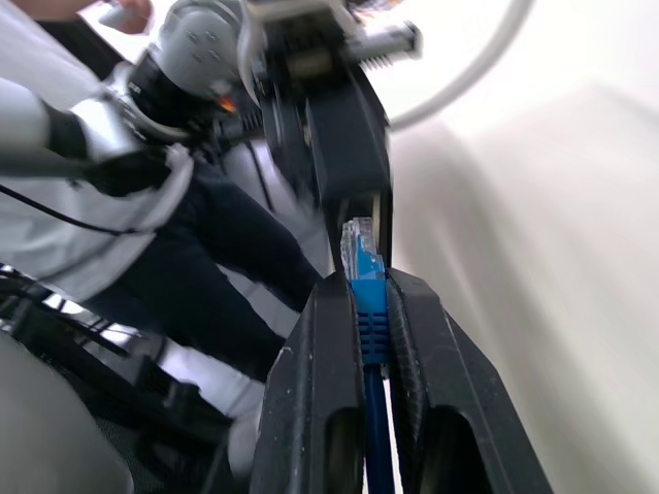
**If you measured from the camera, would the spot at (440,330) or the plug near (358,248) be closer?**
the spot at (440,330)

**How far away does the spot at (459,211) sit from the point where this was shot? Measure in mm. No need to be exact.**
approximately 282 mm

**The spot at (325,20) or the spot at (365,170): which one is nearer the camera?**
the spot at (365,170)

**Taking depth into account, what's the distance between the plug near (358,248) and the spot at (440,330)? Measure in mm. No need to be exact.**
approximately 37 mm

